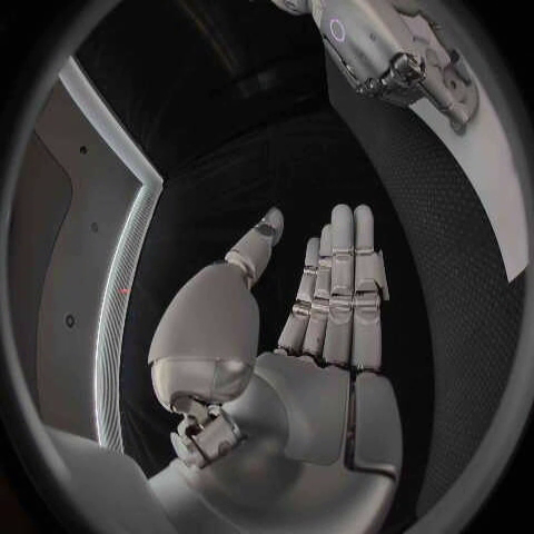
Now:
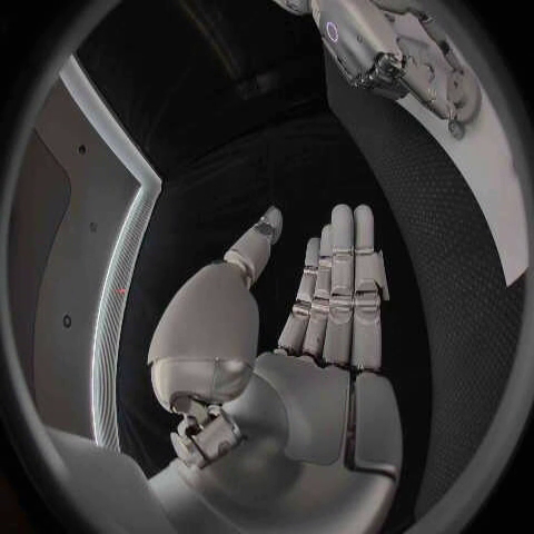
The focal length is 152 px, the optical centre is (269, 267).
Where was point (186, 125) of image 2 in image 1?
[186, 124]
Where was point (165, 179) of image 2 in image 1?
[166, 178]
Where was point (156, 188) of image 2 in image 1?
[157, 187]
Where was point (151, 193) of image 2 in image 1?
[153, 192]
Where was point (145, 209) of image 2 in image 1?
[146, 209]
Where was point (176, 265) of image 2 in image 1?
[177, 265]
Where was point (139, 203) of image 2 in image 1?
[140, 203]
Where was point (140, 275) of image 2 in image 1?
[142, 275]
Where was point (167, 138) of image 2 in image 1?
[168, 138]
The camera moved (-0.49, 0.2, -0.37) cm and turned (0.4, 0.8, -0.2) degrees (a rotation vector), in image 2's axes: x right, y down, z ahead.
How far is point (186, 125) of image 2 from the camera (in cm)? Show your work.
Match in image 1: (186, 124)
Lens distortion: too large to triangulate
Depth by eye ≈ 94.4 cm
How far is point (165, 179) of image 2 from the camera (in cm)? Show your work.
Match in image 1: (166, 178)
Lens distortion: too large to triangulate
Depth by eye ≈ 132.1 cm
